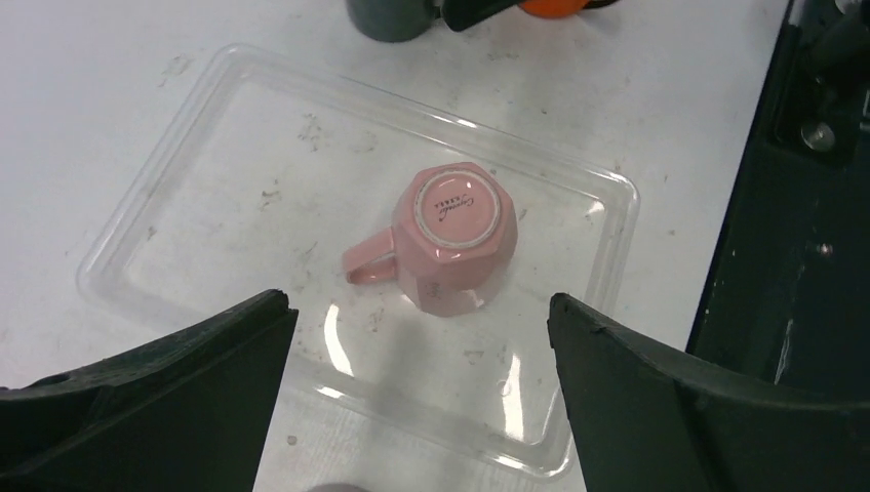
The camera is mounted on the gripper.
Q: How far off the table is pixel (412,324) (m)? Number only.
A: 0.000
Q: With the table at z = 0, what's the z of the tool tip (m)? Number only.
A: 0.191
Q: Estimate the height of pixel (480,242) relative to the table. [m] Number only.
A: 0.111
